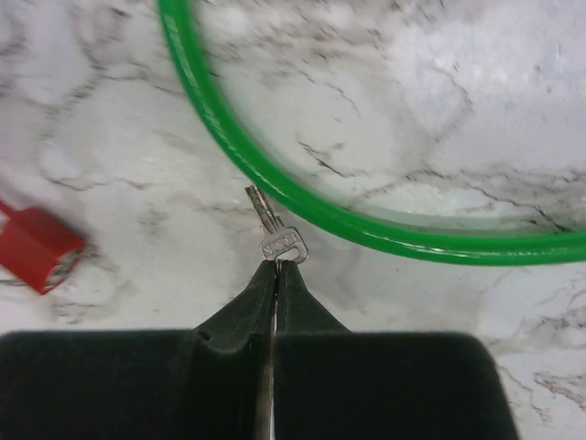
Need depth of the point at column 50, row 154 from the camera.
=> approximately 169 millimetres
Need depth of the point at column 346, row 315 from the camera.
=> approximately 182 millimetres
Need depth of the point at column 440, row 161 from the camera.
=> approximately 150 millimetres
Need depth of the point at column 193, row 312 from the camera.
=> approximately 192 millimetres
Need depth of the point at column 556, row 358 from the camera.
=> approximately 177 millimetres
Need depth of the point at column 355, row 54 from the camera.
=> approximately 140 millimetres
